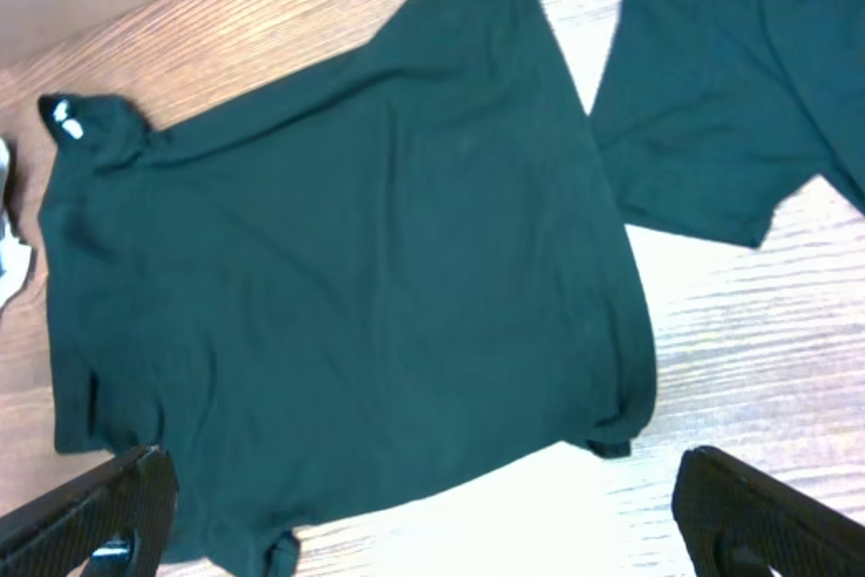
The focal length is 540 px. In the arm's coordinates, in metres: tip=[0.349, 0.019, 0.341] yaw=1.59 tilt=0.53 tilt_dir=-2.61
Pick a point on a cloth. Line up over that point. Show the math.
Cloth: pixel (347, 305)
Going straight down, the gripper lands at: (546, 331)
Offset right in the picture ≈ -0.176 m
Offset up in the picture ≈ 0.017 m
Picture right, in the arm's axes = (cos(yaw), sin(yaw)) = (cos(1.59), sin(1.59)) = (-0.019, 1.000)
Picture up, in the arm's axes = (-sin(yaw), cos(yaw)) = (-1.000, -0.019)
Move = offset right × picture right + offset up × picture up = -0.176 × (-0.019, 1.000) + 0.017 × (-1.000, -0.019) = (-0.014, -0.176) m
Goal = tip + move = (0.349, 0.019) + (-0.014, -0.176) = (0.335, -0.157) m
Length of the move = √((-0.014)² + (-0.176)²) = 0.177 m
Lined up before moving (within 0.02 m)? 0.177 ≥ 0.02, so no
